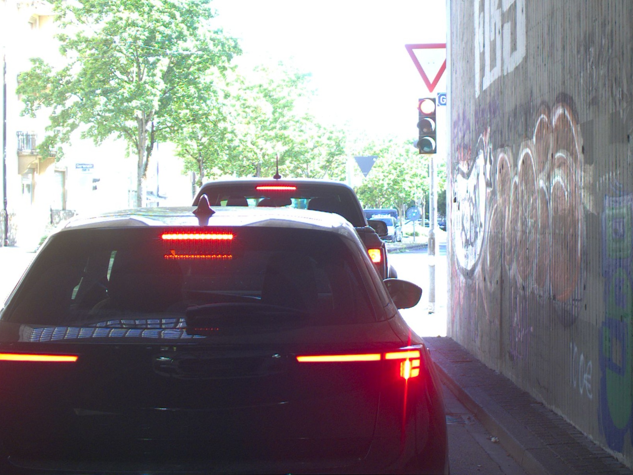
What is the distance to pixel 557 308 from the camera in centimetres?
990

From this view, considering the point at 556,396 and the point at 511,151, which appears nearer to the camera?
the point at 556,396

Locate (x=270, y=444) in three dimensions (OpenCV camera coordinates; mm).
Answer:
(-148, 658, 4340)

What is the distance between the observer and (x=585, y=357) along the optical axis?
8898mm

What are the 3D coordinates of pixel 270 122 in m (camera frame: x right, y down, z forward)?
(-2.62, -6.41, 76.31)

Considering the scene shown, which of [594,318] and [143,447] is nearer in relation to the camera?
[143,447]

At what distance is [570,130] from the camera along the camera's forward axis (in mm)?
9387

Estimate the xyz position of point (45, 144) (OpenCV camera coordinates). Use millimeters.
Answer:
(-12777, -4365, 63970)

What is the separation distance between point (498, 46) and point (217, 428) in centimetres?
892

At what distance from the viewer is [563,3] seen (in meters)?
9.61

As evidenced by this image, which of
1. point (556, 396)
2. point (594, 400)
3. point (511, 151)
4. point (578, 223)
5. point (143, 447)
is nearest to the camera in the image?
point (143, 447)

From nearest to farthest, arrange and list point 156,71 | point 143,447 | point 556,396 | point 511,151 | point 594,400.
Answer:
point 143,447, point 594,400, point 556,396, point 511,151, point 156,71

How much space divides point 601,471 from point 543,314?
277 cm

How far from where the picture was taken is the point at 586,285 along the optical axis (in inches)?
348

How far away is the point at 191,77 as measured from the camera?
5710 cm

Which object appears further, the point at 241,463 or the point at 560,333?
the point at 560,333

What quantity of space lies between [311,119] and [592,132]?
69504 millimetres

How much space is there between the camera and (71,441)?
431 cm

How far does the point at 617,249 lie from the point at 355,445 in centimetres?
407

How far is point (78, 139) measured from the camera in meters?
57.1

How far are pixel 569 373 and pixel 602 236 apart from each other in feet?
4.65

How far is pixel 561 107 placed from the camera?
31.7 ft

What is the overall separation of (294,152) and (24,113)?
20.8m
